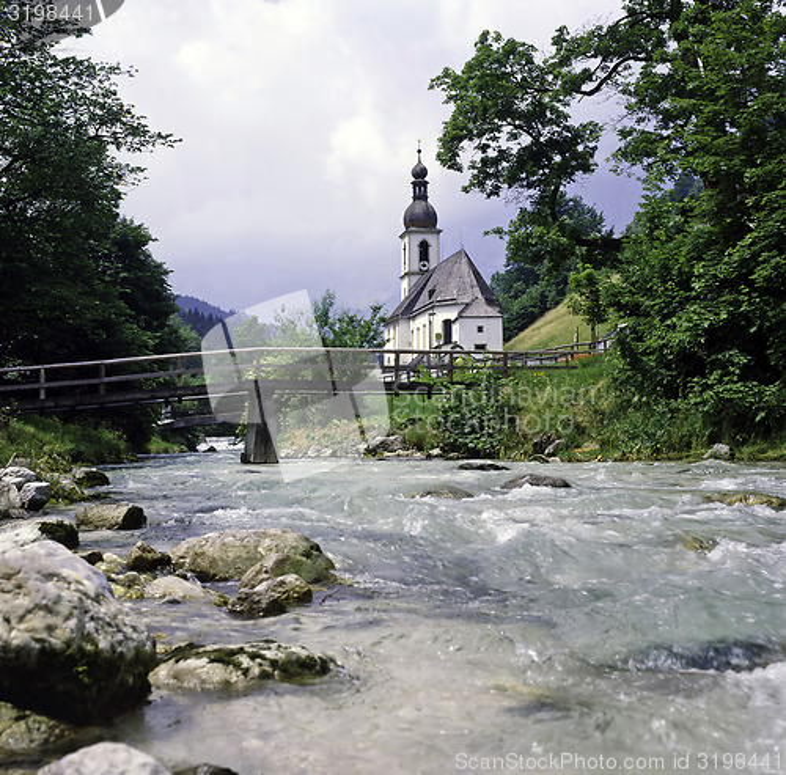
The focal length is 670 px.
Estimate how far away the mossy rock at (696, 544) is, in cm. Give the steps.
Endpoints: (680, 539), (716, 546)
Physical span ≈ 30.6 cm
Apparent span = sqrt((716 - 680)^2 + (546 - 539)^2) = 37 px
Depth = focal length * physical span / apparent span = 670 * 30.6 / 37 = 554.1 cm
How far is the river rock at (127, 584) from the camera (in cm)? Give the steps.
Endpoints: (109, 585), (146, 585)
Physical span ≈ 26.0 cm
Apparent span = 146 - 109 = 37 px
Depth = focal length * physical span / apparent span = 670 * 26.0 / 37 = 470.8 cm
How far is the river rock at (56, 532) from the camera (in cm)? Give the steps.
Endpoints: (38, 522), (79, 541)
Physical span ≈ 41.9 cm
Apparent span = sqrt((79 - 38)^2 + (541 - 522)^2) = 45 px
Depth = focal length * physical span / apparent span = 670 * 41.9 / 45 = 623.8 cm
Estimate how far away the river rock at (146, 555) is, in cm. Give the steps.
Endpoints: (125, 561), (171, 560)
Physical span ≈ 37.1 cm
Apparent span = sqrt((171 - 125)^2 + (561 - 560)^2) = 46 px
Depth = focal length * physical span / apparent span = 670 * 37.1 / 46 = 540.4 cm
